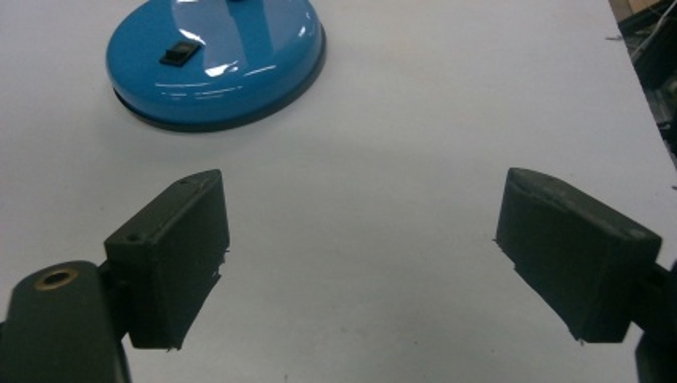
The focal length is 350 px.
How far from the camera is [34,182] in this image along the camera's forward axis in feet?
0.618

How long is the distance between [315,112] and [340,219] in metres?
0.074

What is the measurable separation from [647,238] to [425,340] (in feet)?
0.292

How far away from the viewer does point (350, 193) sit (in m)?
0.173

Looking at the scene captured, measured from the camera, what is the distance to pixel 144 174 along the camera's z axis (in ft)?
0.616

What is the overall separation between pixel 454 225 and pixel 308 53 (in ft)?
0.435

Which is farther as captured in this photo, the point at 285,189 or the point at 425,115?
the point at 425,115

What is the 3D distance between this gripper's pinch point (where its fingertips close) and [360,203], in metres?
0.058

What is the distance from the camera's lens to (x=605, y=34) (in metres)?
0.232

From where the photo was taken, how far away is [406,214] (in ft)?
0.542

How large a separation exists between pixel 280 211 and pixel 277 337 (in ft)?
0.192

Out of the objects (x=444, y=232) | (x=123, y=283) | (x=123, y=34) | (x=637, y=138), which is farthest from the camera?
(x=123, y=34)

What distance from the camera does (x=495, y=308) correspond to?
13.9 cm

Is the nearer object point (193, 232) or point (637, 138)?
point (193, 232)

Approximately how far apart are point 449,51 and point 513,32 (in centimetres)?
5.0

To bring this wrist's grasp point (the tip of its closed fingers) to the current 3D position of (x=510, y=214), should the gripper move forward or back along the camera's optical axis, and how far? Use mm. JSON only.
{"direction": "back", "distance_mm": 22}

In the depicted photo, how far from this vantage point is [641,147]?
0.588ft

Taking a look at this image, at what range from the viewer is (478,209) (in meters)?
0.164

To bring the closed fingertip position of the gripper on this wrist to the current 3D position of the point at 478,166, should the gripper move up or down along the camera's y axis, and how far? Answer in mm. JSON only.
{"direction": "up", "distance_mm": 19}

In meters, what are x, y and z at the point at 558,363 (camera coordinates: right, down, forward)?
(0.081, 0.064, 0.127)

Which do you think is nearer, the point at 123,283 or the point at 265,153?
the point at 123,283

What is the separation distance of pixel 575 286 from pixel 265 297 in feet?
0.369

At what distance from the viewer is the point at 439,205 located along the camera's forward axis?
0.548ft

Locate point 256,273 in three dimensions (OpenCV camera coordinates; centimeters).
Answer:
(-3.6, 3.6, 15.3)

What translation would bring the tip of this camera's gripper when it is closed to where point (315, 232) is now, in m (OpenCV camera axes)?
(-0.019, 0.013, 0.051)

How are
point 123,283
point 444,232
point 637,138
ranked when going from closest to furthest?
point 123,283 → point 444,232 → point 637,138

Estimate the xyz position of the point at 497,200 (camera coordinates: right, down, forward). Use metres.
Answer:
(0.077, 0.004, 0.167)
